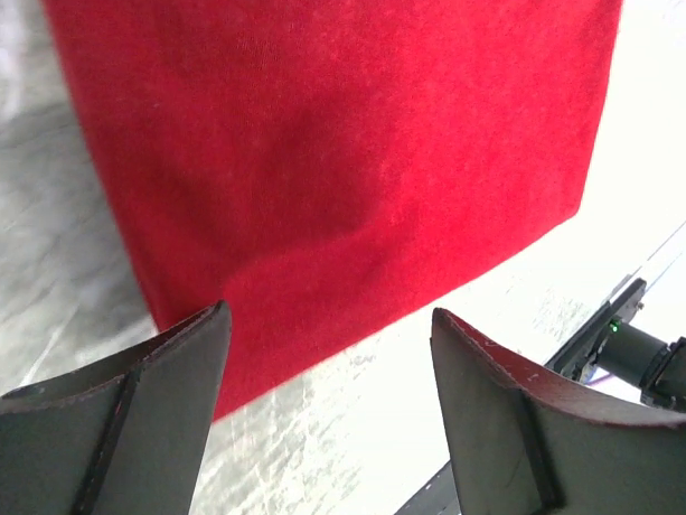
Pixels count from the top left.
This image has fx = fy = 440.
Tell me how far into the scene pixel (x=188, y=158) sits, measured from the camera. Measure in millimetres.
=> 129 millimetres.
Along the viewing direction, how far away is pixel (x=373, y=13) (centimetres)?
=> 14 centimetres.
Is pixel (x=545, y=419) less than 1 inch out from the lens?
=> No.
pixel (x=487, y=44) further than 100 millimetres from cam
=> Yes.
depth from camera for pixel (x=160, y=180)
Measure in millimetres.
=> 127 millimetres.
